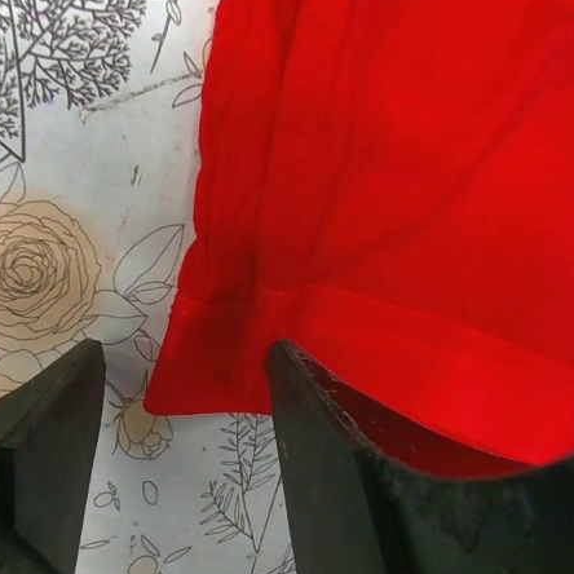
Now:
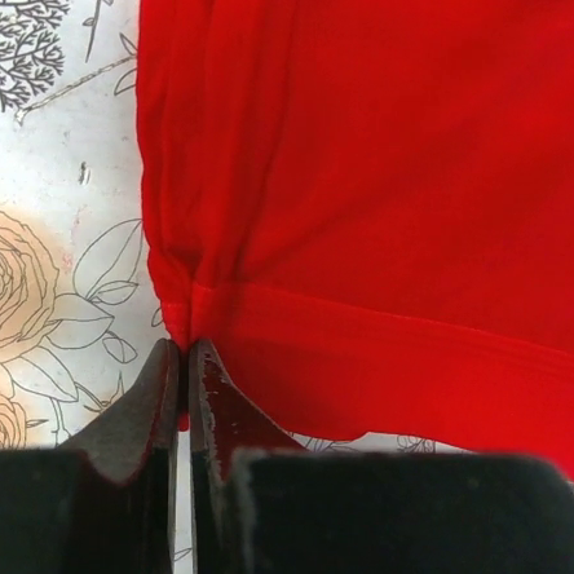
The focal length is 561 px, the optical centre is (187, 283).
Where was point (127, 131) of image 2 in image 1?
[180, 141]
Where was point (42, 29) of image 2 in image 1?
[114, 37]
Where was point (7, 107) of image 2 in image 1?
[72, 105]
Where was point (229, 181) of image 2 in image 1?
[269, 198]
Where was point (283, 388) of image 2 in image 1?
hidden
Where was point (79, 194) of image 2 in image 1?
[129, 196]
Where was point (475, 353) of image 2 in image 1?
[451, 369]
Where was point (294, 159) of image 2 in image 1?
[322, 184]
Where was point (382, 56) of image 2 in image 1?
[401, 104]
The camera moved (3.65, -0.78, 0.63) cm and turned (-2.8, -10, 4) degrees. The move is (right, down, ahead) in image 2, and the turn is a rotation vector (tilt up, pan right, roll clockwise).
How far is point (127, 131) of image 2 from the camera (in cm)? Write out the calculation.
Same point in image 1: (180, 141)
Lens distortion: small
Without the rotation = (180, 141) rotated by (2.8, 10, -4) degrees = (268, 107)
Shift in x = 268 - 127 = 141 px
Pixels from centre = 268 - 187 = 81 px
Depth = (focal length · move right - pixels from centre · move ahead) / shift = (561 · 3.65 - 81 · 0.63) / 141 = (2047.65 - 51.03) / 141 = 1996.62 / 141 = 14.2 cm
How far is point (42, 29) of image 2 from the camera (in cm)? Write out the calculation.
Same point in image 1: (114, 37)
Lens distortion: small
Without the rotation = (114, 37) rotated by (2.8, 10, -4) degrees = (194, 9)
Shift in x = 194 - 42 = 152 px
Pixels from centre = 194 - 187 = 7 px
Depth = (focal length · move right - pixels from centre · move ahead) / shift = (561 · 3.65 - 7 · 0.63) / 152 = (2047.65 - 4.41) / 152 = 2043.24 / 152 = 13.4 cm
